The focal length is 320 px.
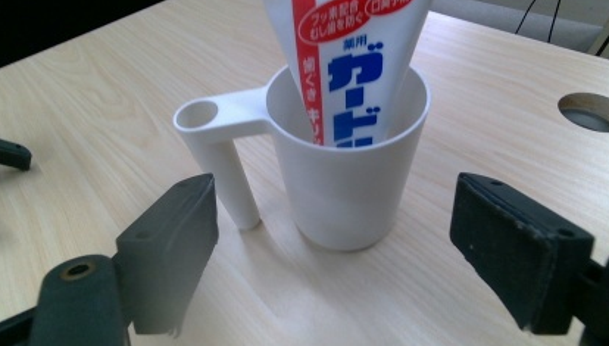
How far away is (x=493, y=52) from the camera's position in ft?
1.05

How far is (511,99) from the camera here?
10.81 inches

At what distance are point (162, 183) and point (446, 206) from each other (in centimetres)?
21.2

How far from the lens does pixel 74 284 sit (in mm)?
58

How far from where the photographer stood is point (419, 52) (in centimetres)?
33.5

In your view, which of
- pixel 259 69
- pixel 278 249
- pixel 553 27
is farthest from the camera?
pixel 553 27

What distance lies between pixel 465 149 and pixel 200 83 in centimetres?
26.5

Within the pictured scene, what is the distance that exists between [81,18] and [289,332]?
0.78 meters

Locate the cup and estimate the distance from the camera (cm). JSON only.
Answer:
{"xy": [350, 173], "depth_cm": 13.4}

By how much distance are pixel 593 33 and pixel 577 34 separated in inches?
1.60

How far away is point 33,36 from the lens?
62.8cm

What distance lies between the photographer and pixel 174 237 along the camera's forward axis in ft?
0.23

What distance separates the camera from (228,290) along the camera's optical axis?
193mm

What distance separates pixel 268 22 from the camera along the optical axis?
41.4 centimetres

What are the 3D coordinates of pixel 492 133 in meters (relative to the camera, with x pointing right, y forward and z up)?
(0.149, 0.252, 0.032)

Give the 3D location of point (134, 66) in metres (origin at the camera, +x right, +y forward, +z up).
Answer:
(-0.202, 0.378, 0.126)

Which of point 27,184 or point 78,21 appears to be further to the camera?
point 78,21

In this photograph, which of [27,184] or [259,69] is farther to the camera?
[259,69]
